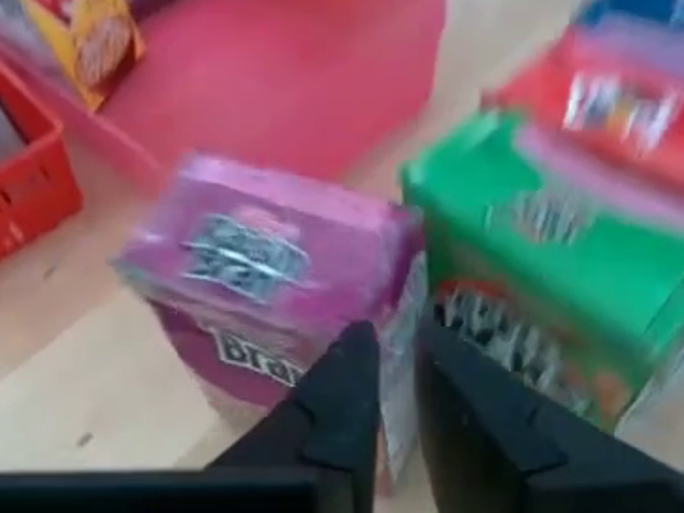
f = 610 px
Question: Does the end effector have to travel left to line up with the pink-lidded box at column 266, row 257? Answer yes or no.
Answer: Yes.

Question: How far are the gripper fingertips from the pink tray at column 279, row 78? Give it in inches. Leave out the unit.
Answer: 12.6

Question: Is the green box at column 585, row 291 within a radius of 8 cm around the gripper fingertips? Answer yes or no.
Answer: Yes.

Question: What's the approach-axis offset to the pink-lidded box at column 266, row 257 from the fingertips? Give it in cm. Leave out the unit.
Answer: 3.9

